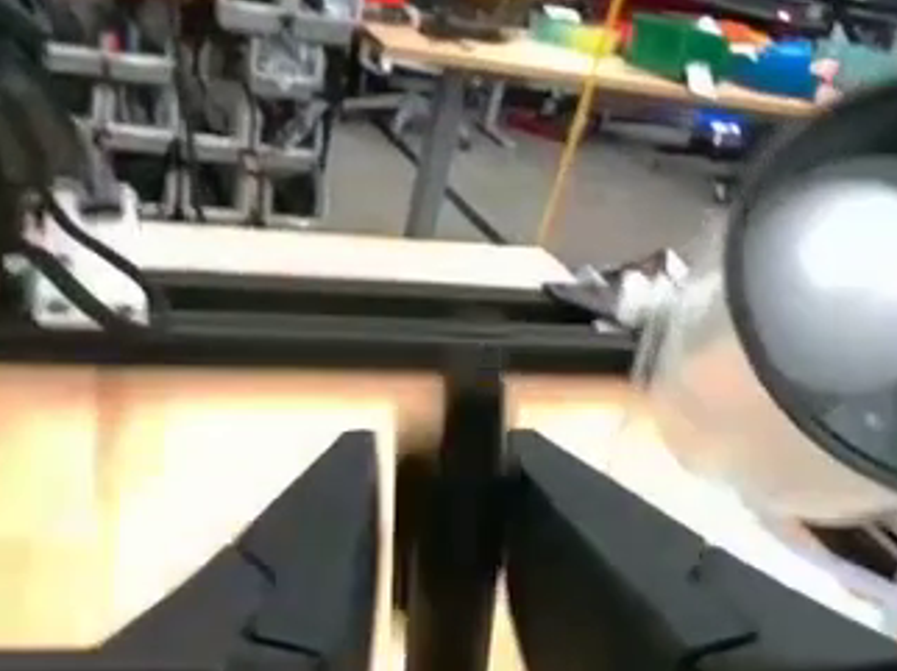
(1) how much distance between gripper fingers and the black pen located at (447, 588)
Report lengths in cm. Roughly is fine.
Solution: The black pen located at (447, 588) is 2 centimetres away.
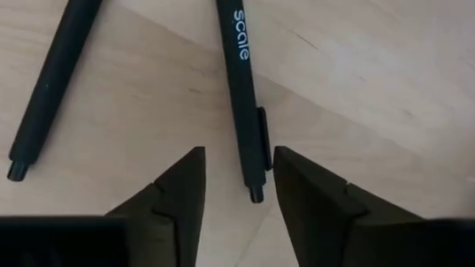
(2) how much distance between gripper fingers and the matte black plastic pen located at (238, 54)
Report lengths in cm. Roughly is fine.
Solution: The matte black plastic pen located at (238, 54) is 4 centimetres away.
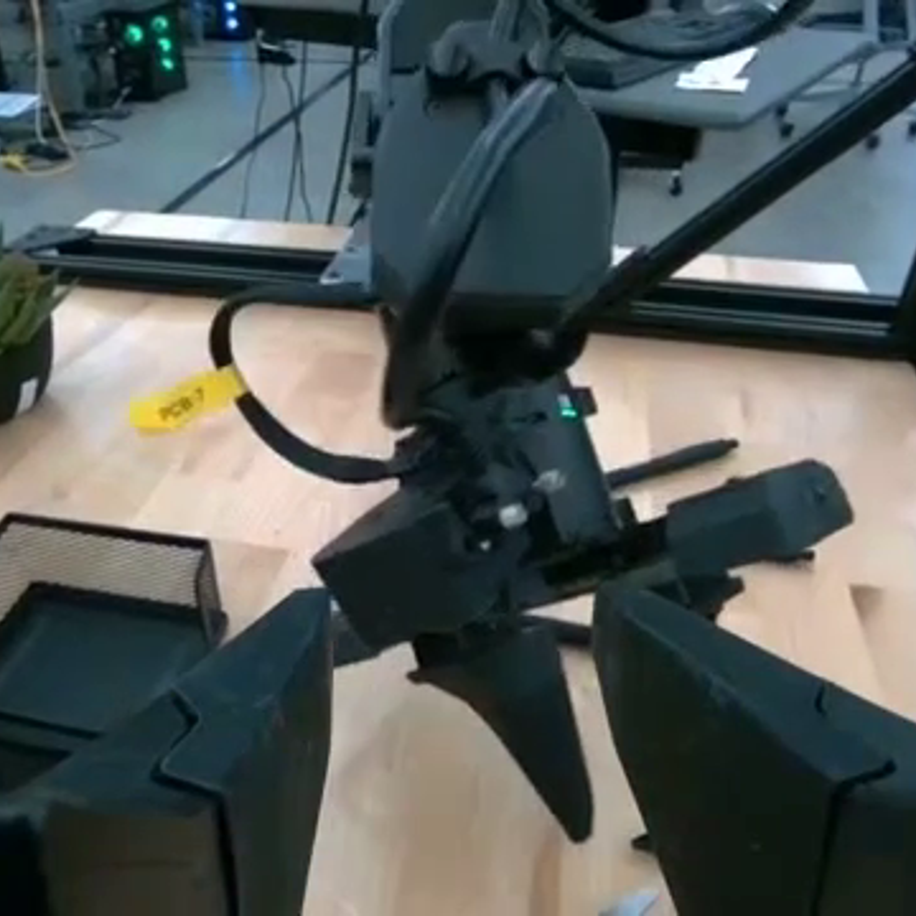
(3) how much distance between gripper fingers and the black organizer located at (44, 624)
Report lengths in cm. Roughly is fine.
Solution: The black organizer located at (44, 624) is 33 centimetres away.
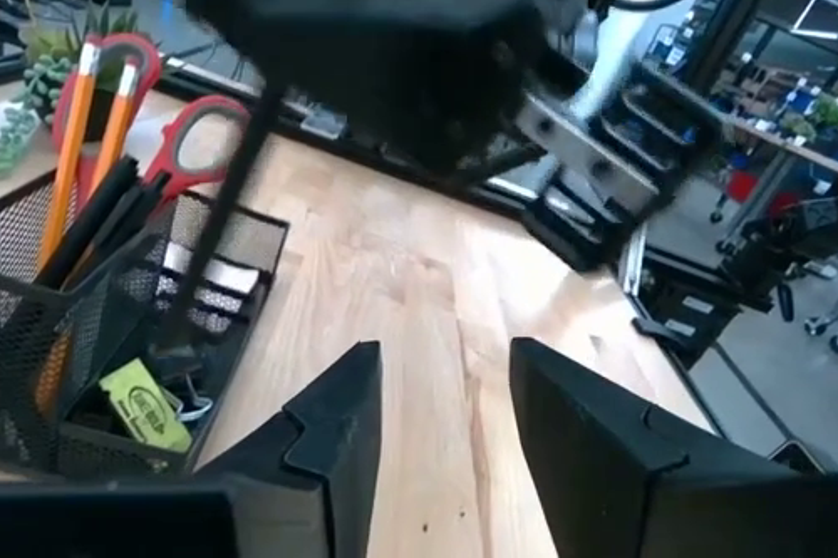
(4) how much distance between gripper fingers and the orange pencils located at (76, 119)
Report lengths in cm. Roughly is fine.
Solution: The orange pencils located at (76, 119) is 21 centimetres away.
